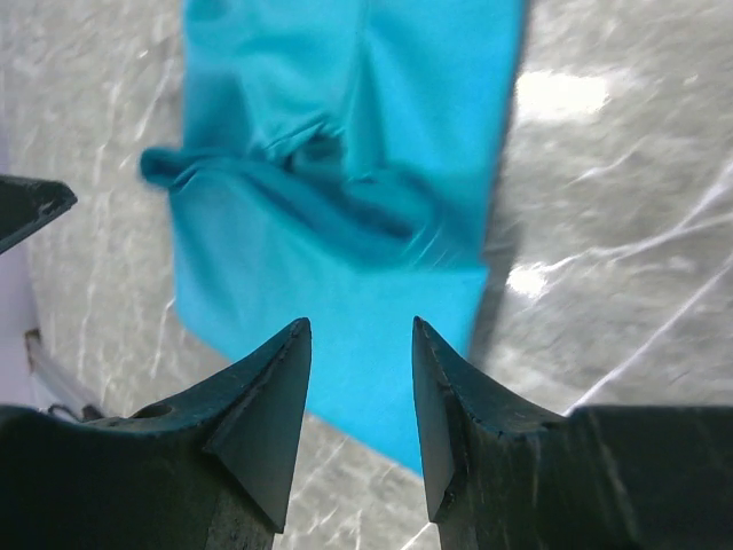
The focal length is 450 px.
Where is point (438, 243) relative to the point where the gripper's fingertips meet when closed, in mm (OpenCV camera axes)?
(35, -33, 69)

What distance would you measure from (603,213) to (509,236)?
0.042 meters

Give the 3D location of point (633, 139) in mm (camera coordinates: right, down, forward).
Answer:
(100, -52, 173)

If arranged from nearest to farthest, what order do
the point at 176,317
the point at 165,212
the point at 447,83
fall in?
the point at 447,83
the point at 165,212
the point at 176,317

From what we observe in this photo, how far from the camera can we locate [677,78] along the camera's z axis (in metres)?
0.161

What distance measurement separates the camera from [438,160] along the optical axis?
209mm

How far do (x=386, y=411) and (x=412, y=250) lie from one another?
0.321 ft

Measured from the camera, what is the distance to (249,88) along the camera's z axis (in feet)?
0.796

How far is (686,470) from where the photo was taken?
3.1cm

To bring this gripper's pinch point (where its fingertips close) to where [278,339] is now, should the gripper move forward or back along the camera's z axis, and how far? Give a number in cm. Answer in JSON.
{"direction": "back", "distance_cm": 2.8}

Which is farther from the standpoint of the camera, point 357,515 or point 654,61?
point 357,515

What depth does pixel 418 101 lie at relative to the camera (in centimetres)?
20.7

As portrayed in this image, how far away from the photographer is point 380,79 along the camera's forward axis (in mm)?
212

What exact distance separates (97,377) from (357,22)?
0.560 meters

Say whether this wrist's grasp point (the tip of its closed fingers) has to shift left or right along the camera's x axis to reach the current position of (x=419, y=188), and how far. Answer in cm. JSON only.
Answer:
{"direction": "right", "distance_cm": 2.7}

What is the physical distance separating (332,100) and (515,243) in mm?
114

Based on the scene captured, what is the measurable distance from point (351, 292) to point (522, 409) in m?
0.188

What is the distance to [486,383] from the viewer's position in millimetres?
91

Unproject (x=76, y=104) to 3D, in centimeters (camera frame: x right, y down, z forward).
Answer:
(-28.4, -15.9, 42.3)

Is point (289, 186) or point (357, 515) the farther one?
point (357, 515)

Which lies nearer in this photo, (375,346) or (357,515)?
(375,346)

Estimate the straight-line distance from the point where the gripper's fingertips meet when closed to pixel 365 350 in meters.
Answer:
0.114

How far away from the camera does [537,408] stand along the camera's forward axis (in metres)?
0.076

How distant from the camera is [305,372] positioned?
0.140 metres

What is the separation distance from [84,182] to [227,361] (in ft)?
0.821

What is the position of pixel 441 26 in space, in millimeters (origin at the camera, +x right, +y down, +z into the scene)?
(28, -106, 193)

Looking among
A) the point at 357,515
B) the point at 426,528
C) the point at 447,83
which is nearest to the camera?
the point at 447,83
